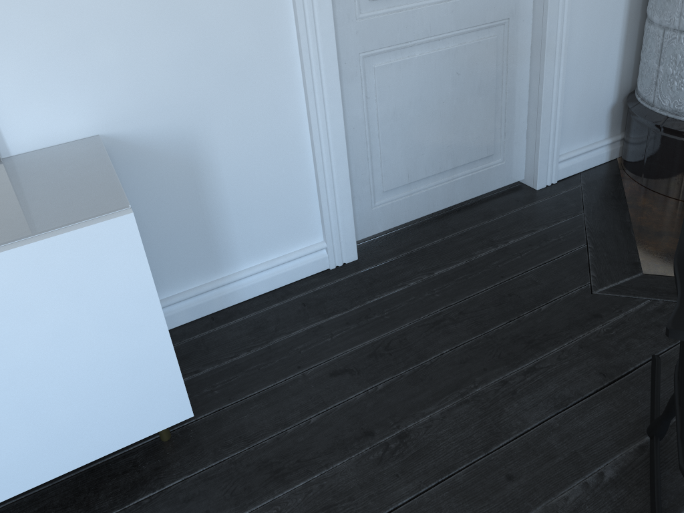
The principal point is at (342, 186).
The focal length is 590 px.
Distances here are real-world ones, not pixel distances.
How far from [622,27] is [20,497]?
2735 millimetres

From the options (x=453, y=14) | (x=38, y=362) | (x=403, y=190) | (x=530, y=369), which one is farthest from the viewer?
(x=403, y=190)

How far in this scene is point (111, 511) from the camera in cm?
144

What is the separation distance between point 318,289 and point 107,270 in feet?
3.26

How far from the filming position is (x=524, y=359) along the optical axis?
5.74ft

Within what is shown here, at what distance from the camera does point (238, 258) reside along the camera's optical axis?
6.80 ft

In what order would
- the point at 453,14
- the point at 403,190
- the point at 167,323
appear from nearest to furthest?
the point at 167,323 → the point at 453,14 → the point at 403,190

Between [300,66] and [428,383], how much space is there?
1057 mm

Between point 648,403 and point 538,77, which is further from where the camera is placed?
point 538,77

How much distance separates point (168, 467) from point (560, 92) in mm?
2019

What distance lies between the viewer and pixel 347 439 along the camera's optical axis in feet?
5.11

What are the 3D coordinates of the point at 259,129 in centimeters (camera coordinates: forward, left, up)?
(193, 27, 19)

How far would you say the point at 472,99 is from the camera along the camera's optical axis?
238cm

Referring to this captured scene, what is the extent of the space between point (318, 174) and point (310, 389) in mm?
724

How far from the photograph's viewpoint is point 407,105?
2236 millimetres

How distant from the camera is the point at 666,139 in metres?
2.40

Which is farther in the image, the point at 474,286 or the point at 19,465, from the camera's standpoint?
the point at 474,286

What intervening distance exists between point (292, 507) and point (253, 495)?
11cm

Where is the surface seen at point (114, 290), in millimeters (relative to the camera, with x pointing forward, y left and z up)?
(1291, 499, -228)

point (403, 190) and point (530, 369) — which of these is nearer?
point (530, 369)

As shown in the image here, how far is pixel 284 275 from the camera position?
2.17 metres

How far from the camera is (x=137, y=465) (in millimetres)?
1547

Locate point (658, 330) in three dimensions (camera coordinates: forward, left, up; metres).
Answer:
(1.80, -0.97, -0.44)
